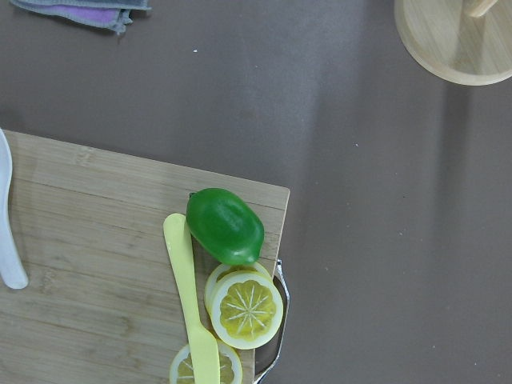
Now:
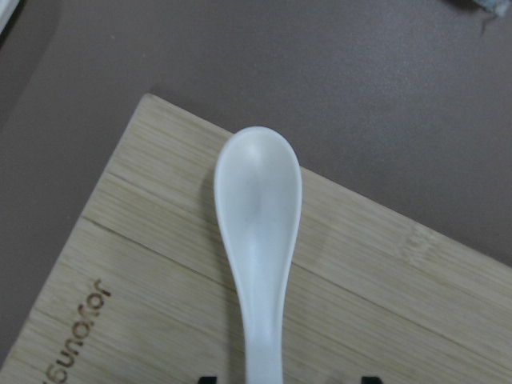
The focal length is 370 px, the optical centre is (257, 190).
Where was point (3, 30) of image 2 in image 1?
out of view
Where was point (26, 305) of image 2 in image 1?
out of view
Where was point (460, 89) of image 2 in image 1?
[110, 75]
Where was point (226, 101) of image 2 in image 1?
out of view
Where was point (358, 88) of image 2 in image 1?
[55, 88]
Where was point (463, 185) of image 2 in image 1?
[118, 123]
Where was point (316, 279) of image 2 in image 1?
[34, 184]
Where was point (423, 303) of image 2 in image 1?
[90, 183]
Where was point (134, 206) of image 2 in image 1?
out of view
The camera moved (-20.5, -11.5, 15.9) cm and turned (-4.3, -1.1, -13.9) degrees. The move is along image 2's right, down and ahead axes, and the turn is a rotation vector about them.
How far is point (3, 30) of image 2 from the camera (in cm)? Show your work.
In image 1: out of view, so can't triangulate
Depth ≈ 18.4 cm
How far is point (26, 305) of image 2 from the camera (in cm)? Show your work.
In image 1: out of view, so can't triangulate
Depth ≈ 17.4 cm
